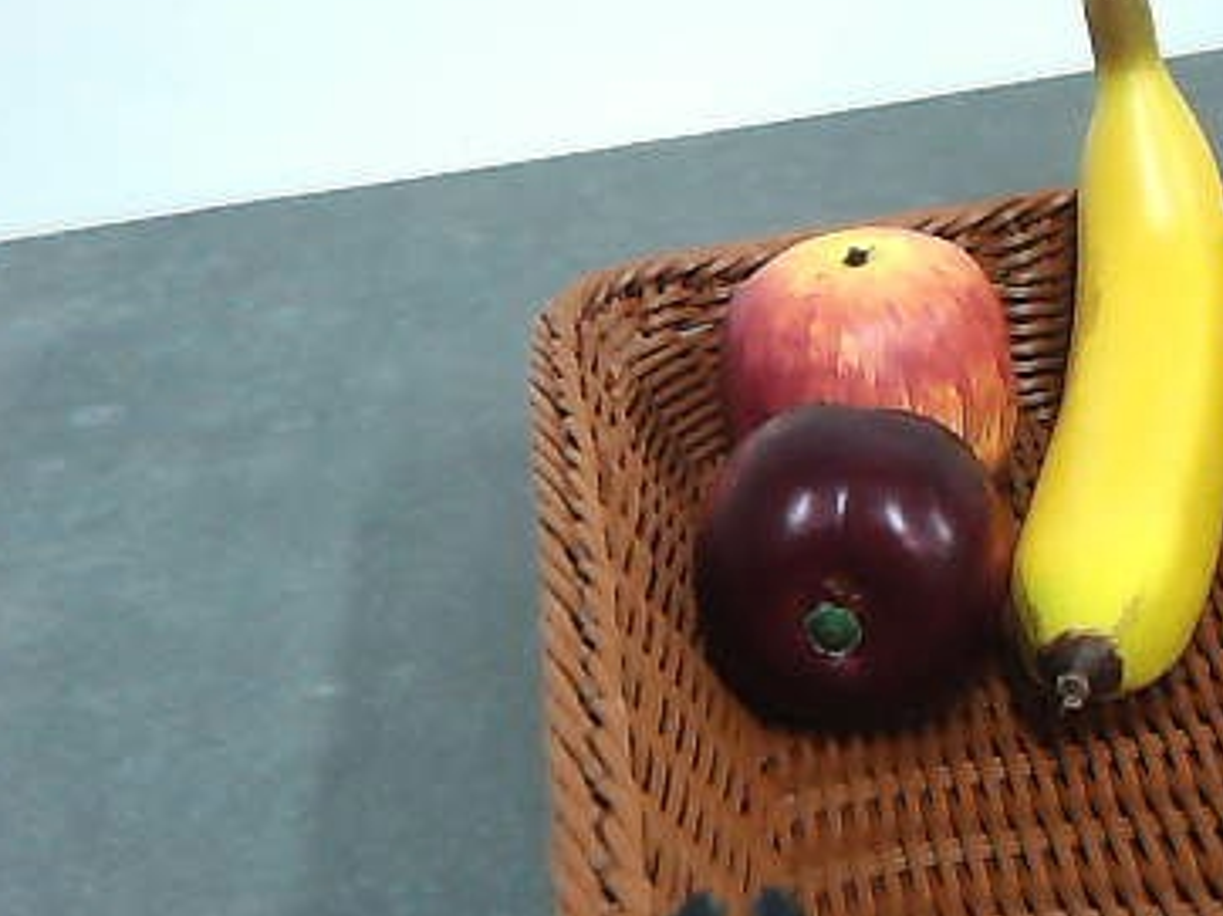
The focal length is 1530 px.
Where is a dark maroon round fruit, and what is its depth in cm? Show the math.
Location: (853, 532)
Opposite edges: (841, 728), (864, 411)
Span in pixels = sqrt((864 - 841)^2 + (728 - 411)^2) = 318 px
Real span ≈ 6.4 cm
Depth = focal length * real span / span in pixels = 1530 * 6.4 / 318 = 30.8 cm
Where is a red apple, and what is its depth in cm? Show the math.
Location: (883, 316)
Opposite edges: (728, 320), (1010, 358)
Span in pixels = sqrt((1010 - 728)^2 + (358 - 320)^2) = 285 px
Real span ≈ 6.5 cm
Depth = focal length * real span / span in pixels = 1530 * 6.5 / 285 = 34.9 cm
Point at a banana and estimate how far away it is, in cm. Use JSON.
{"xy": [1123, 532], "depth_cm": 29.8}
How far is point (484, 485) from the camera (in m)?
0.44
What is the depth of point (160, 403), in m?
0.52
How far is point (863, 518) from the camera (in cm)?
29.0
